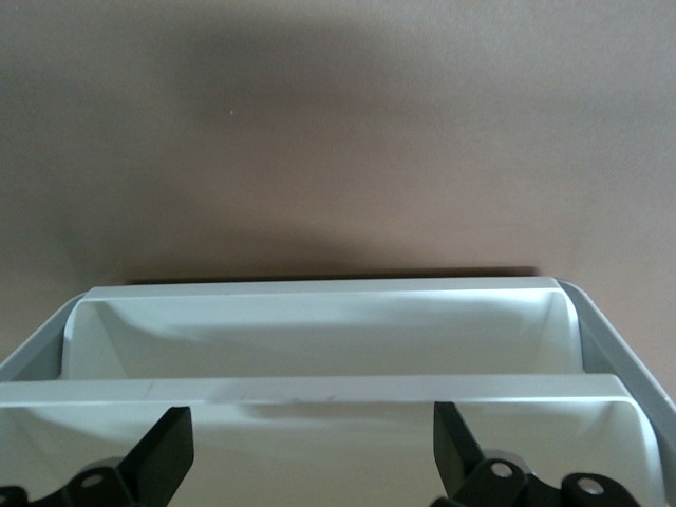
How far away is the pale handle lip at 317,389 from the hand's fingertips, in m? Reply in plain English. Measured at the fingertips, my distance to the pale handle lip at 317,389 is 0.013 m.
